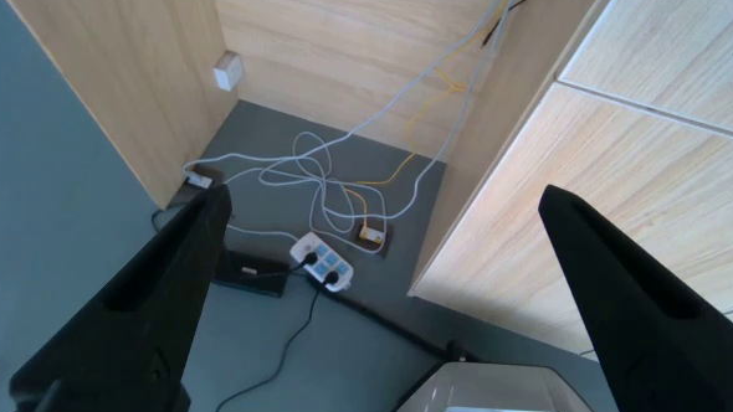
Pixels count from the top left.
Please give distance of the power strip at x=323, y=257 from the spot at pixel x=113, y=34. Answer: Approximately 64.6 cm
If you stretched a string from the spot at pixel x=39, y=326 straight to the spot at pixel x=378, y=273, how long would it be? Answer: Approximately 78.5 cm
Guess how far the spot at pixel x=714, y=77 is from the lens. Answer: Approximately 36.3 cm
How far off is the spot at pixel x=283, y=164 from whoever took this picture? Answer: Approximately 116.8 cm
